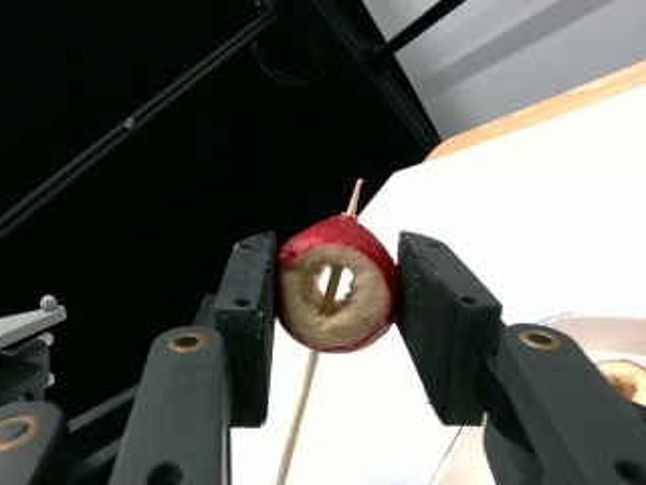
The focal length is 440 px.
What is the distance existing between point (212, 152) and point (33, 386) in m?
1.137

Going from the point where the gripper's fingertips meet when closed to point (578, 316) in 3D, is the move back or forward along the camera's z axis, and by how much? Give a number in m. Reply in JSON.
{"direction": "forward", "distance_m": 0.083}

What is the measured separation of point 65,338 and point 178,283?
303 mm

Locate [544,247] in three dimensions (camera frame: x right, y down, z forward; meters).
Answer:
(0.137, 0.003, 0.280)

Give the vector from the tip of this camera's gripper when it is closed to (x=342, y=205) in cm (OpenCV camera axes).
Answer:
(5.6, -12.7, 130.9)

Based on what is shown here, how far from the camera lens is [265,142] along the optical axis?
4.268 ft

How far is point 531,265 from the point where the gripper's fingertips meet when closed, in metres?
0.203

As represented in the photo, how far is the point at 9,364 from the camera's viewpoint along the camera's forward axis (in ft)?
0.495

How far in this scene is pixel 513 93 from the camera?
4.915 ft

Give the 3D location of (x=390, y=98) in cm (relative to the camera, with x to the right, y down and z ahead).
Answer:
(20.4, -44.2, 135.3)

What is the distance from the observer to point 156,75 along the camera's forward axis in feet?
3.788

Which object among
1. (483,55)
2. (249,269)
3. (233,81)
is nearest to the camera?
(249,269)

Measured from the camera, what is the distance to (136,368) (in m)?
1.131

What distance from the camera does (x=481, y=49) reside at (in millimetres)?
1479

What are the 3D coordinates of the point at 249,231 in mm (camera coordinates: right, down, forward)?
(-217, -33, 1277)

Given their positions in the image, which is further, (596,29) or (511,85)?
(511,85)

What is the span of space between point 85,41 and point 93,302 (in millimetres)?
660

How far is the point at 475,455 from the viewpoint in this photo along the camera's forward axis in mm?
186

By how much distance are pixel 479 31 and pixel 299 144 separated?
70.4 cm

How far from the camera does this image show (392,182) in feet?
1.969

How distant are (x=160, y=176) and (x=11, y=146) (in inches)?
13.65

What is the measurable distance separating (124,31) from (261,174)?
1.703 feet

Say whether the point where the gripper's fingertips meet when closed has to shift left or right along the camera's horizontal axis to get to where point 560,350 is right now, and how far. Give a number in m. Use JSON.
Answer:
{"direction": "right", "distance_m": 0.032}

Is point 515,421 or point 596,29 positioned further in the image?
point 596,29

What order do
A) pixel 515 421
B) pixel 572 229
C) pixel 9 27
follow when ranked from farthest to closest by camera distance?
pixel 9 27 → pixel 572 229 → pixel 515 421

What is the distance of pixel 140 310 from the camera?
1.135 meters

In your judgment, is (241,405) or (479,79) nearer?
(241,405)
